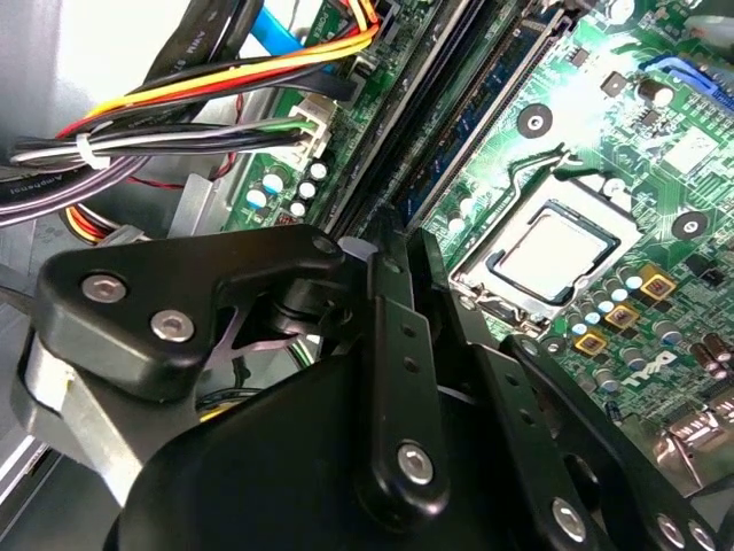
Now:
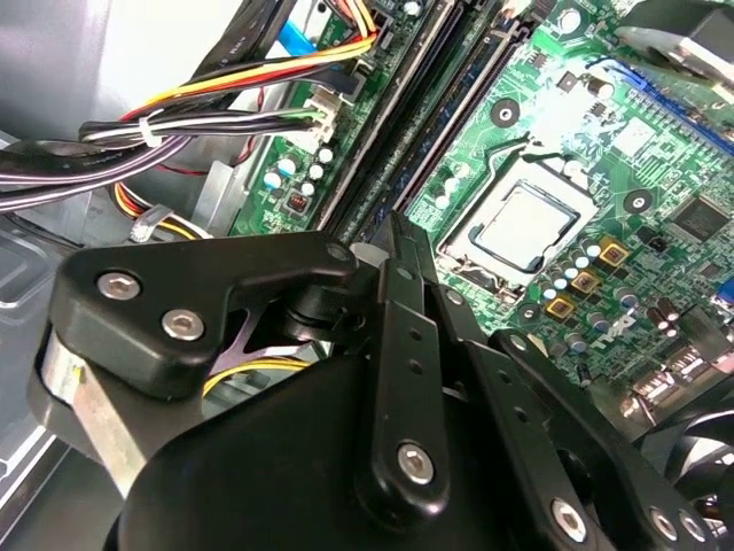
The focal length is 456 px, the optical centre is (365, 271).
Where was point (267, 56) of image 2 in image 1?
[239, 56]
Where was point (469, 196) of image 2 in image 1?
[489, 218]
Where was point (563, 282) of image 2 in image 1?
[596, 317]
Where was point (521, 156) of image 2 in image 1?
[552, 173]
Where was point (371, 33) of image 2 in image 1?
[371, 25]
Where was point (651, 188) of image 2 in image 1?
[707, 211]
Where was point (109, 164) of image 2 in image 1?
[45, 191]
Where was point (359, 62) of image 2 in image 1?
[358, 60]
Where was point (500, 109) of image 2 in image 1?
[529, 116]
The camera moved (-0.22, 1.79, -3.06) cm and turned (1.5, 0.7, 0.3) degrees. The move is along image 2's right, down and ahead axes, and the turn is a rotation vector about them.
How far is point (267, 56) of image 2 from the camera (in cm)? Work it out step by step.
Same point in image 1: (239, 56)
Lens distortion: small
With the camera's turn undone = (239, 56) rotated by (-1.5, -0.7, -0.3) degrees = (233, 70)
Disparity in x = 233 - 267 = -34 px
Pixels from centre = 233 - 365 = -132 px
Depth = (focal length × move right - pixels from centre × move ahead) / disparity = (456 × (-0.22) - (-132) × (-3.06)) / (-34) = (-100.32 - 403.92) / (-34) = -504.24 / (-34) = 14.8 cm
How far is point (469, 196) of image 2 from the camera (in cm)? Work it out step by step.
Same point in image 1: (489, 218)
Lens distortion: small
With the camera's turn undone = (489, 218) rotated by (-1.5, -0.7, -0.3) degrees = (482, 230)
Disparity in y = 230 - 196 = 34 px
Pixels from centre = 230 - 271 = -41 px
Depth = (focal length × move down - pixels from centre × move ahead) / disparity = (456 × 1.79 - (-41) × (-3.06)) / 34 = (816.24 - 125.46) / 34 = 690.78 / 34 = 20.3 cm
